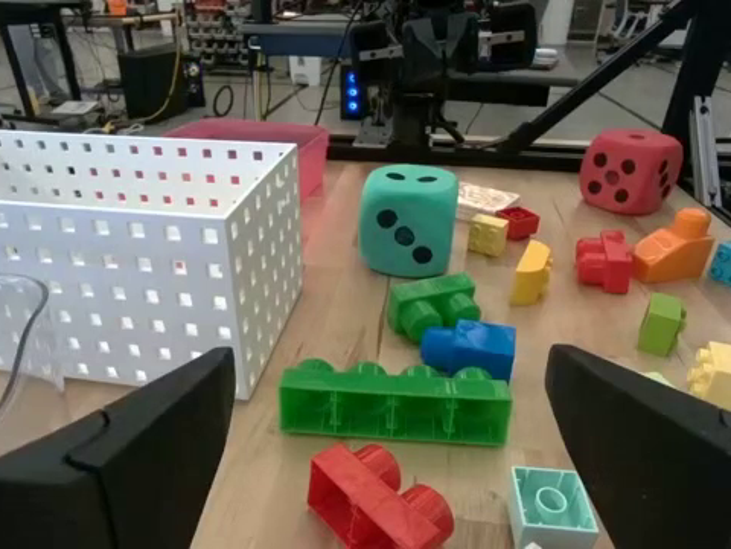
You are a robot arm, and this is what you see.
1. which way to nudge the arm for the teal die located at (408, 220), left or right
Right.
2. Along the gripper's pointing direction, would the teal die located at (408, 220) lie beyond a 10 cm advance?
Yes.
